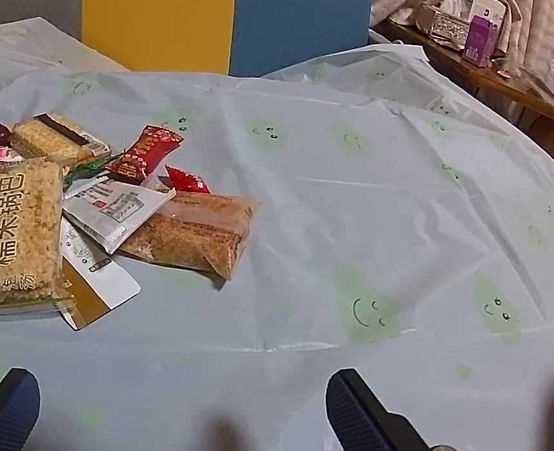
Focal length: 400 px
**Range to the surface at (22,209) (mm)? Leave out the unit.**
191

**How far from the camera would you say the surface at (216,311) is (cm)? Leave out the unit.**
19.6

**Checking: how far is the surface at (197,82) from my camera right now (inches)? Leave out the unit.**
17.0

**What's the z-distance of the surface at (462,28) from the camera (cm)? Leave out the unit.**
93.5

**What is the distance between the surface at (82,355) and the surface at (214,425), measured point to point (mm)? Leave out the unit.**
68

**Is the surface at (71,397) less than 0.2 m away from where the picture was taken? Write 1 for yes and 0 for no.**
1

